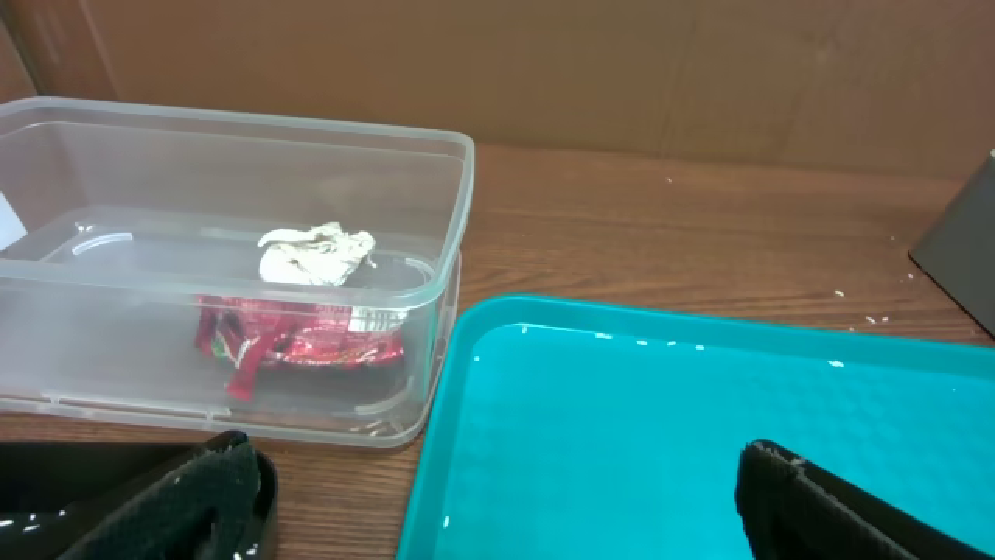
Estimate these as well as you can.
(1) How distant is the teal tray @ (607, 403) from the gripper fingertips (cm)?
Solution: Right now, the teal tray @ (607, 403) is 22 cm from the gripper tips.
(2) Are my fingertips within 11 cm of the red wrapper @ (254, 332)? (Y/N)
Solution: N
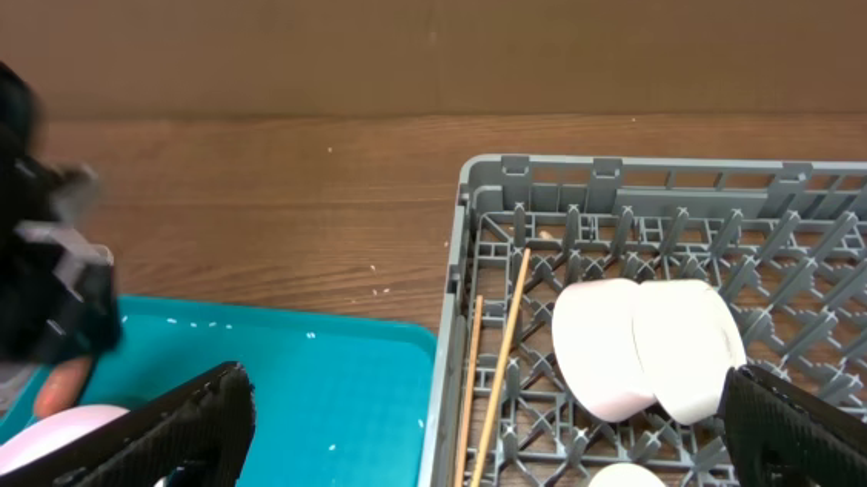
(3) How distant is the teal tray @ (340, 369) from the gripper fingertips (cm)?
Solution: Right now, the teal tray @ (340, 369) is 44 cm from the gripper tips.
(4) Are my fingertips within 24 cm of the chopstick @ (520, 278)? (Y/N)
Solution: N
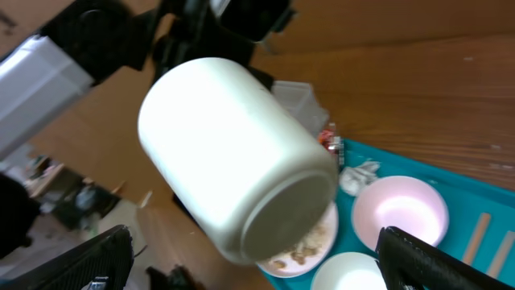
(5) How distant is the chopstick @ (479, 229) from the gripper fingertips (cm)?
Solution: Right now, the chopstick @ (479, 229) is 38 cm from the gripper tips.
(6) Are my fingertips within 22 cm of the white bowl @ (349, 272)? (Y/N)
Solution: N
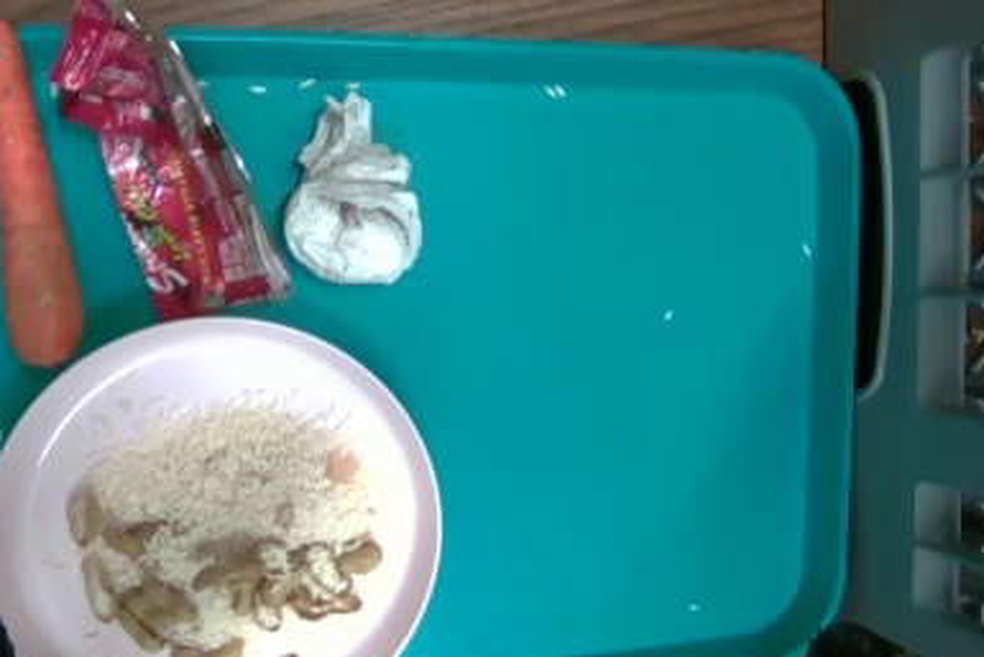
(7) How distant is the carrot @ (37, 256) from the gripper fingertips (cm)?
Solution: Right now, the carrot @ (37, 256) is 26 cm from the gripper tips.
(8) Are my fingertips within 20 cm of the red wrapper @ (129, 90)? (Y/N)
Solution: N
